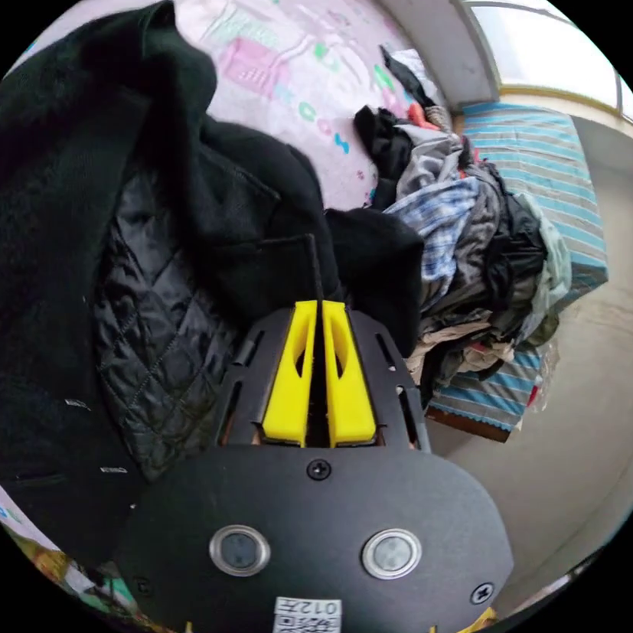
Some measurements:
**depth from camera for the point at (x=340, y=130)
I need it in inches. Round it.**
13

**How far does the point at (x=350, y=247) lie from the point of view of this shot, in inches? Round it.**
11

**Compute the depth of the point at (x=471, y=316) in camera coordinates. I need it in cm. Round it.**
57

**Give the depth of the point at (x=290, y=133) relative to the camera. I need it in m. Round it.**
0.27

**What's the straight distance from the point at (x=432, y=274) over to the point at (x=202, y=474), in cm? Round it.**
48

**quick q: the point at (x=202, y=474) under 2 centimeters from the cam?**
no

